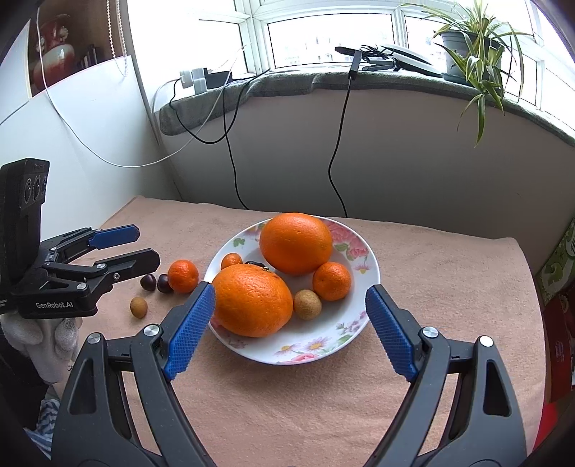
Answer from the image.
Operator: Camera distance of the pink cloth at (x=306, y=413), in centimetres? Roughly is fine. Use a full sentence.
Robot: The depth of the pink cloth at (x=306, y=413) is 13 centimetres.
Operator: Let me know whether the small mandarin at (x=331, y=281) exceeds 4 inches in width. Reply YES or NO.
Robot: NO
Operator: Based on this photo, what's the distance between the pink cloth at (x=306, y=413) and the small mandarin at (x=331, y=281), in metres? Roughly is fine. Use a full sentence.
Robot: A straight line from the pink cloth at (x=306, y=413) to the small mandarin at (x=331, y=281) would be 0.12 metres long.
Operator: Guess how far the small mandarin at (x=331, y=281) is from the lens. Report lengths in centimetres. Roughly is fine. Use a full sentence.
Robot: The small mandarin at (x=331, y=281) has a depth from the camera of 19 centimetres.
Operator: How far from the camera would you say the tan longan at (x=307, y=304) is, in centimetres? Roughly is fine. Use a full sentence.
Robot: Measured from the camera, the tan longan at (x=307, y=304) is 19 centimetres away.
